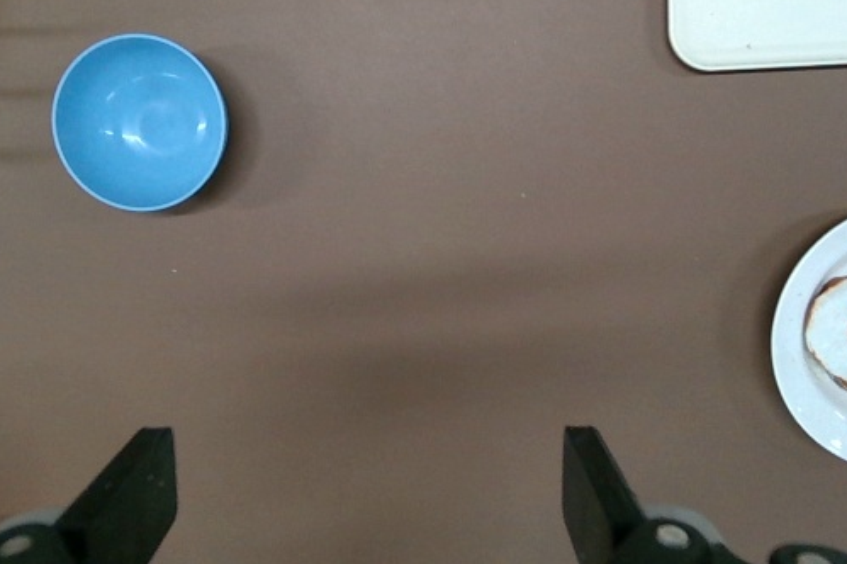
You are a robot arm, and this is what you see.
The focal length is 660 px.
What two moves in the plane normal to the approach direction would put the TCP in line with the blue bowl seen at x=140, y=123?
1. left: 21.5 centimetres, then down: 8.6 centimetres
2. left: 21.5 centimetres, then up: 8.6 centimetres
3. right: 21.5 centimetres, then up: 8.6 centimetres
4. right: 21.5 centimetres, then down: 8.6 centimetres
2
How far ahead along the tool axis is the blue bowl from the TCP?
1. 60.8 centimetres
2. 38.4 centimetres
2
